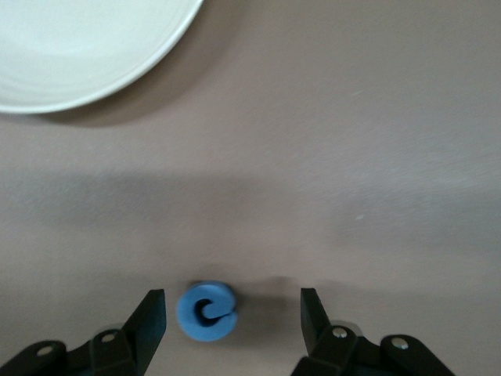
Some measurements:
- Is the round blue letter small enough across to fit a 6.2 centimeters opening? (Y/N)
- Y
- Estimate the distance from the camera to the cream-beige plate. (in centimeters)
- 17.6 centimeters
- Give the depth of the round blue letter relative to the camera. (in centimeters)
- 16.7 centimeters
